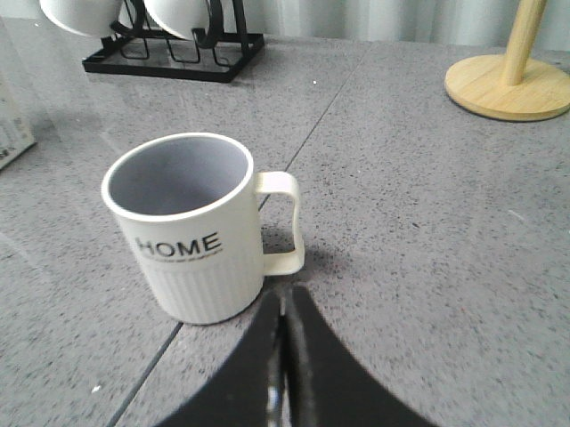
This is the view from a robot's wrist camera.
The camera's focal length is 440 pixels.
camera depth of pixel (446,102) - 467 mm
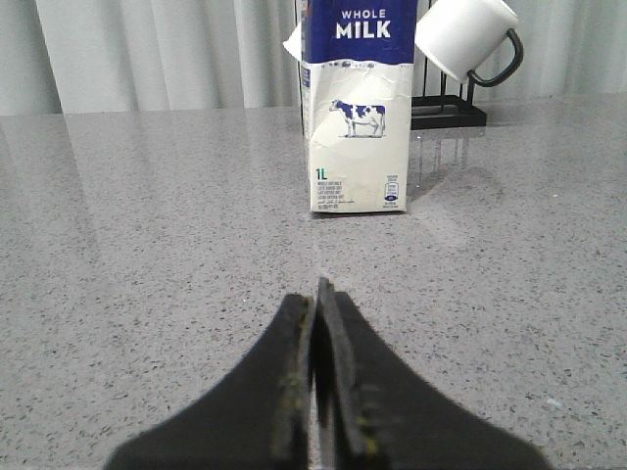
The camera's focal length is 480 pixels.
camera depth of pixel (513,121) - 601 mm
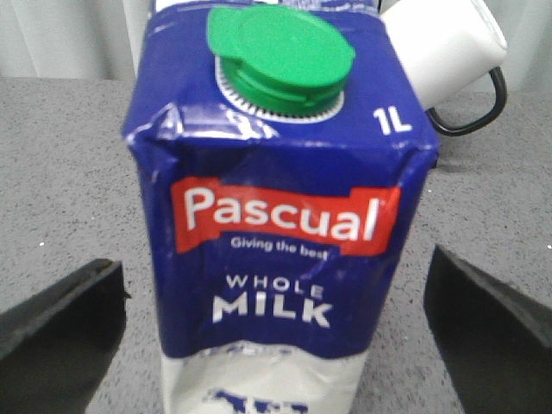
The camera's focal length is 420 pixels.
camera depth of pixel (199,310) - 122 mm
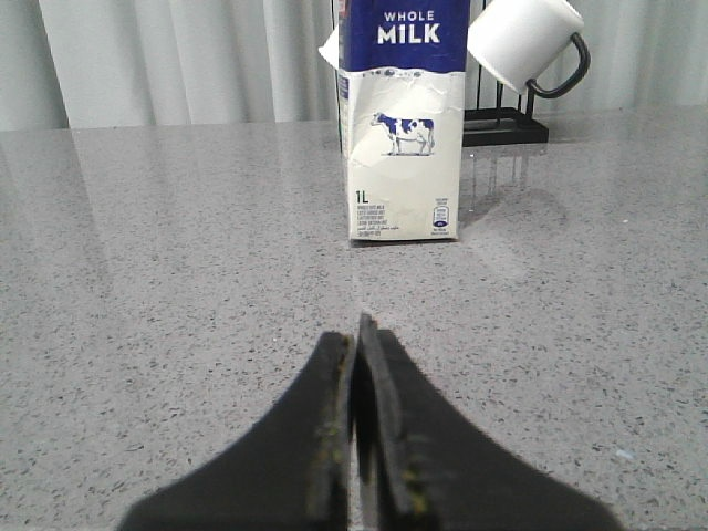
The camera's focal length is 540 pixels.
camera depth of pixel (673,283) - 300 mm
